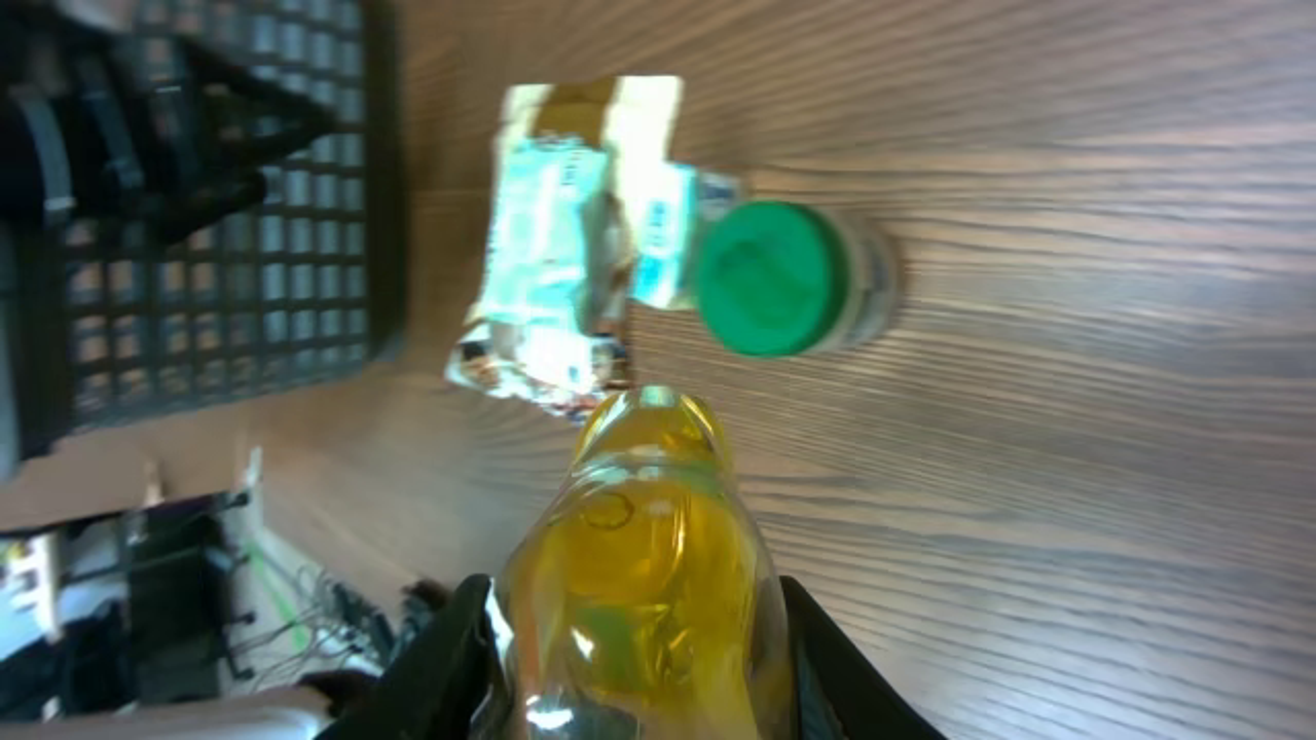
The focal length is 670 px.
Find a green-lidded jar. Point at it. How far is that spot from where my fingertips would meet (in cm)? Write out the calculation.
Where the fingertips would meet: pixel (650, 611), depth ≈ 9.5 cm
Green-lidded jar: pixel (796, 278), depth ≈ 26.6 cm
Forward = object depth − fingertip depth = 26.6 − 9.5 = 17.1 cm
Right of the fingertips ≈ 5.8 cm
Down from the fingertips ≈ -7.0 cm
Straight-line distance = √(forward² + right² + down²) = √(17.1² + 5.8² + (-7.0)²) = 19.4 cm
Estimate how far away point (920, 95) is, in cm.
30.8
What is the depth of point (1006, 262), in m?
0.291
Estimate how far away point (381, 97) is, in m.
0.570
